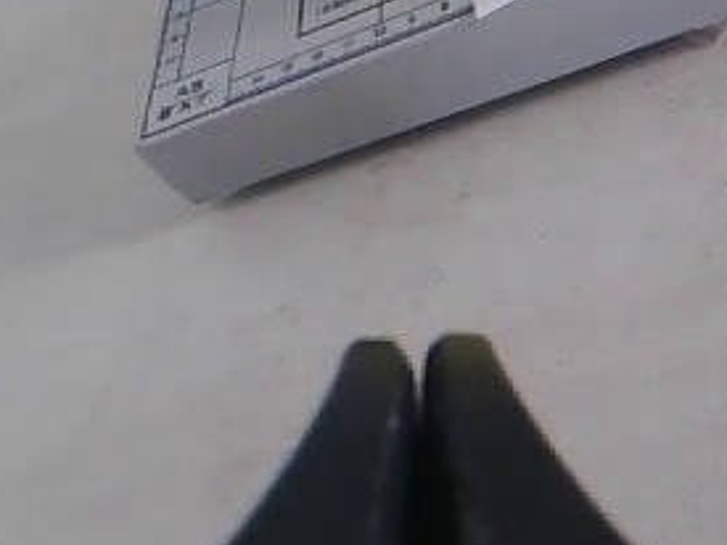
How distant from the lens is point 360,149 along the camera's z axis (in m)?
0.392

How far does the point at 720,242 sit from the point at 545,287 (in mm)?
45

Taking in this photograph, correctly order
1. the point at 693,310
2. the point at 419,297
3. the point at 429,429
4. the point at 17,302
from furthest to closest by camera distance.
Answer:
the point at 17,302 > the point at 419,297 > the point at 693,310 > the point at 429,429

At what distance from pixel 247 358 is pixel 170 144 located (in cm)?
6.7

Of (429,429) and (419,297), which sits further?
(419,297)

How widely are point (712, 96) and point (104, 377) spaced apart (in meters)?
0.193

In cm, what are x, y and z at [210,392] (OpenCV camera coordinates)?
(-4.2, 3.2, 37.0)

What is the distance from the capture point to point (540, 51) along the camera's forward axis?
34.6 cm

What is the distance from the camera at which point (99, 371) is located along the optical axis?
39.9 centimetres

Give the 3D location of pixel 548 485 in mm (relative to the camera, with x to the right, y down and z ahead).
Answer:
(13, 14, 92)

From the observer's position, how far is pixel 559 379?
311 mm

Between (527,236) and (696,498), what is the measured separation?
0.087 metres

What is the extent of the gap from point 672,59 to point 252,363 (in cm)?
14.2

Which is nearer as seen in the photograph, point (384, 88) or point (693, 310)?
point (693, 310)

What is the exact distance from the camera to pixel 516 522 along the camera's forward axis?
0.088 metres

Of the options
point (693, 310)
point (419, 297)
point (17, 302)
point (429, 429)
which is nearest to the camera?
point (429, 429)

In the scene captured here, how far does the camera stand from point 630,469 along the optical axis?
28.9cm

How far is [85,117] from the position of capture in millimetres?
480

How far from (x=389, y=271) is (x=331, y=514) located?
0.271 m

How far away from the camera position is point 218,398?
14.45 inches

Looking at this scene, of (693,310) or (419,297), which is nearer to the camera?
(693,310)

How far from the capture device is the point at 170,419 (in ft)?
1.222

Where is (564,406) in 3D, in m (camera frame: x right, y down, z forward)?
(0.046, 0.030, 0.306)
